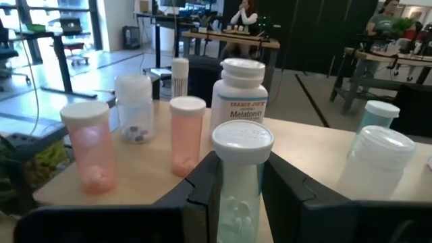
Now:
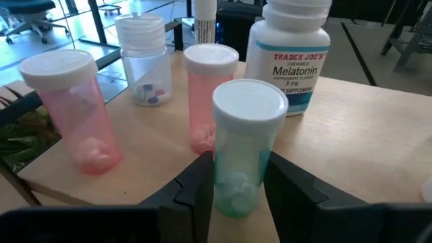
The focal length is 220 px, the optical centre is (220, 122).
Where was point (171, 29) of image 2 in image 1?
[151, 83]
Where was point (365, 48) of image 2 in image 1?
[316, 95]
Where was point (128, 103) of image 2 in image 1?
[117, 142]
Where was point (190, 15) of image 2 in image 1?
[158, 66]
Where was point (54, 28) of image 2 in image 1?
[13, 76]
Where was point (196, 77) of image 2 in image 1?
[178, 119]
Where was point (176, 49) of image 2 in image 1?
[154, 99]
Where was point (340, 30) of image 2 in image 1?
[295, 80]
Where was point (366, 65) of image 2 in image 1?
[319, 109]
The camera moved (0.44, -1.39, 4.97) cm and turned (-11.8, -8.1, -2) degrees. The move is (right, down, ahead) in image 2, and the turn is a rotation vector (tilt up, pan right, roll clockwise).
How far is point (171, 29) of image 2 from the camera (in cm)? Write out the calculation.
In image 1: (151, 83)
Lens distortion: small
With the camera's turn undone = (151, 83) rotated by (11.8, 8.1, 2) degrees = (183, 34)
Parallax in x = 183 - 171 = 12 px
Pixels from centre = 183 - 220 = -37 px
Depth = (focal length * move right - pixels from centre * move ahead) / parallax = (220 * 0.44 - (-37) * 4.97) / 12 = (96.8 - (-183.89)) / 12 = 280.69 / 12 = 23.4 cm
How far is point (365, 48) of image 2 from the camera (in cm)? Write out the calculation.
In image 1: (316, 95)
Lens distortion: small
With the camera's turn undone = (316, 95) rotated by (11.8, 8.1, 2) degrees = (364, 47)
Parallax in x = 364 - 365 = -1 px, too small to triangulate
Depth ≈ 320.4 cm
